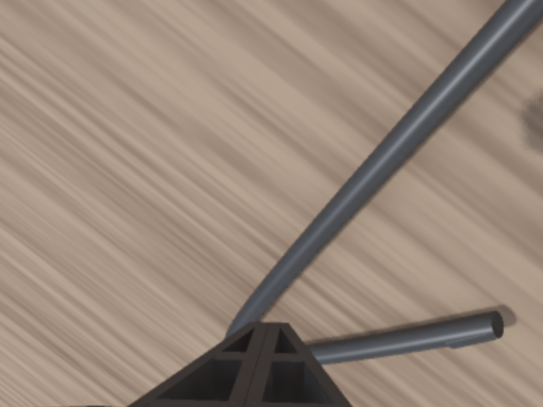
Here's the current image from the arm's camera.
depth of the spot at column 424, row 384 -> I'd say 176 millimeters.
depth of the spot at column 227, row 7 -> I'd say 141 millimeters.
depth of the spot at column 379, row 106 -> I'd say 134 millimeters.
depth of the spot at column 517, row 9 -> I'd say 103 millimeters.
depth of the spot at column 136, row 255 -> I'd say 212 millimeters.
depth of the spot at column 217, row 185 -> I'd say 174 millimeters.
